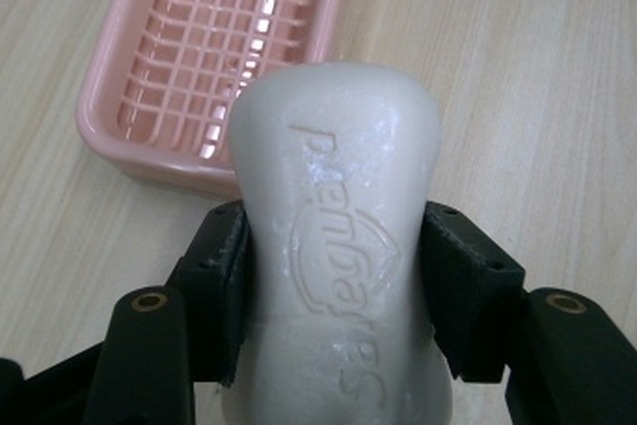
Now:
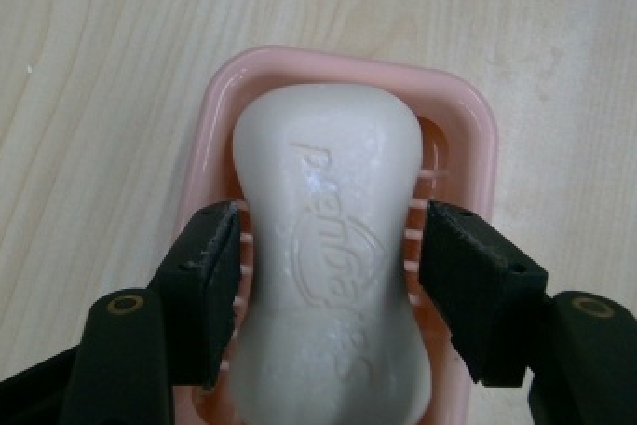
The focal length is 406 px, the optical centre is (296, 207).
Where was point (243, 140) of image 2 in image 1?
moved
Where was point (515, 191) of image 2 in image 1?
[391, 19]
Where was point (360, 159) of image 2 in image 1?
moved
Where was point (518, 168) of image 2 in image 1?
[395, 3]
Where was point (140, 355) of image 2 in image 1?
on the gripper
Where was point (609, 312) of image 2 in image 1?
on the gripper
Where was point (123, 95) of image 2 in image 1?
out of view
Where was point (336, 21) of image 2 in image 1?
out of view
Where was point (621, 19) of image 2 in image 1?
out of view
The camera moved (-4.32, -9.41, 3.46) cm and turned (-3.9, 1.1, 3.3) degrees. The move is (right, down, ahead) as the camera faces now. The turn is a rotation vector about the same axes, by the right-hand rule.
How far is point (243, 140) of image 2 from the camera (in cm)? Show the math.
Match in image 1: it moved, so can't triangulate
Depth ≈ 8.8 cm
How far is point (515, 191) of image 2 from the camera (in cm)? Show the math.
Match in image 1: (391, 19)
Lens distortion: small
Without the rotation = (391, 19) rotated by (3.9, -1.1, -3.3) degrees = (374, -20)
Shift in y = -20 - 191 = -211 px
Pixels from centre = -20 - 207 = -227 px
Depth = (focal length · move down - pixels from centre · move ahead) / shift = (406 · (-9.41) - (-227) · 3.46) / (-211) = (-3820.46 - (-785.42)) / (-211) = -3035.04 / (-211) = 14.4 cm
